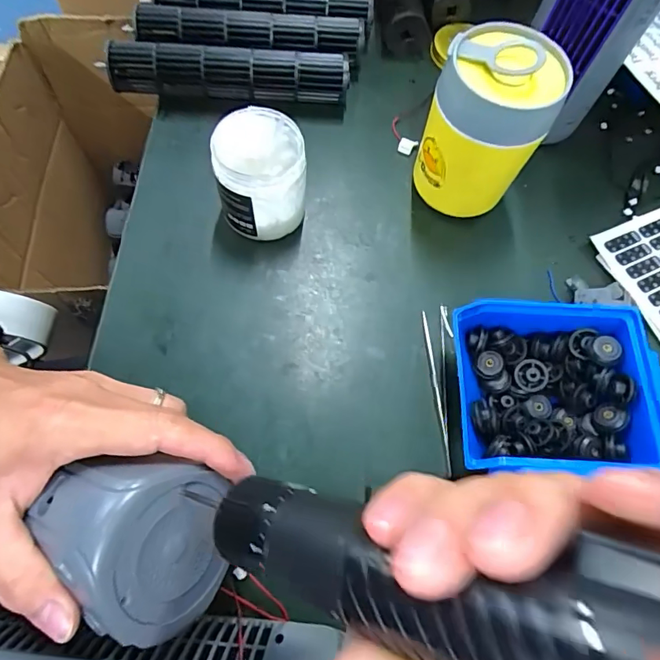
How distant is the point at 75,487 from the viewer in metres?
0.217

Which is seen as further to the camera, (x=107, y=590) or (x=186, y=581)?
(x=186, y=581)

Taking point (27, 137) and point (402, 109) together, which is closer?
point (402, 109)

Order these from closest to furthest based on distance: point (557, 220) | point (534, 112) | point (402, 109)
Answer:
1. point (534, 112)
2. point (557, 220)
3. point (402, 109)

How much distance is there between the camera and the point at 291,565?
151 mm

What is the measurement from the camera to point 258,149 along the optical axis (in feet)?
1.243

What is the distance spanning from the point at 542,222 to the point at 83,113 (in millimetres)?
1049

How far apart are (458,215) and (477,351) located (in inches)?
5.95

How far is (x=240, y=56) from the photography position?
452 millimetres

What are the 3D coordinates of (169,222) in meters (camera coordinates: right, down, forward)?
(-0.147, -0.098, 0.421)

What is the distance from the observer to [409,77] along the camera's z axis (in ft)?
1.711

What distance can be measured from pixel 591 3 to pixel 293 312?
13.43 inches

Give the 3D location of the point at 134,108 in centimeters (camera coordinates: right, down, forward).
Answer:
(-42.7, -48.4, 100.6)

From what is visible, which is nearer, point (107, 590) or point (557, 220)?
point (107, 590)

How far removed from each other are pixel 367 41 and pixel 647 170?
32.9 centimetres

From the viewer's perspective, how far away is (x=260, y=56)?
1.489 ft

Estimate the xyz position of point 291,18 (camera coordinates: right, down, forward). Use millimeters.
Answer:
(-40, -323, 477)

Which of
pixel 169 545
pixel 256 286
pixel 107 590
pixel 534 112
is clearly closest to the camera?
pixel 107 590

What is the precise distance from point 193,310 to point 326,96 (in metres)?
0.264

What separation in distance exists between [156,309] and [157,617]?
24.4 cm

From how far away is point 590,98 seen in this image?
428 millimetres

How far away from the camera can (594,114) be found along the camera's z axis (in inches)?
19.52

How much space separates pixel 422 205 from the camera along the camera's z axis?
44.4 cm
